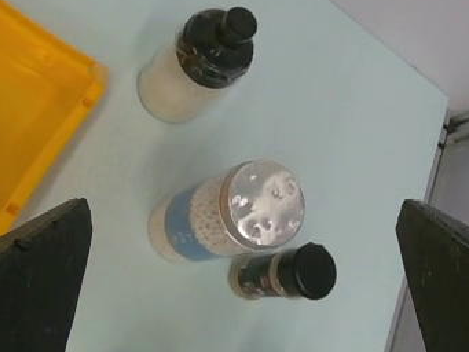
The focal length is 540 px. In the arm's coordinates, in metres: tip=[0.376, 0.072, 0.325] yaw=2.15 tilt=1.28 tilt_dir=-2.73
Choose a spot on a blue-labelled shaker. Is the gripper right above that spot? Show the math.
Blue-labelled shaker: at (193, 227)
Spot straight below the gripper: (52, 293)
Error right in the image ≈ 0.076 m
Error up in the image ≈ 0.041 m
Image right, in the arm's axes = (cos(yaw), sin(yaw)) = (cos(2.15), sin(2.15)) = (-0.547, 0.837)
Image up, in the arm's axes = (-sin(yaw), cos(yaw)) = (-0.837, -0.547)
Move = error right × image right + error up × image up = 0.076 × (-0.547, 0.837) + 0.041 × (-0.837, -0.547) = (-0.076, 0.041) m
Target = tip + move = (0.376, 0.072) + (-0.076, 0.041) = (0.300, 0.113) m
Distance to move = √((-0.076)² + 0.041²) = 0.086 m
Lined up (within 0.02 m)? 0.086 ≥ 0.02, so no
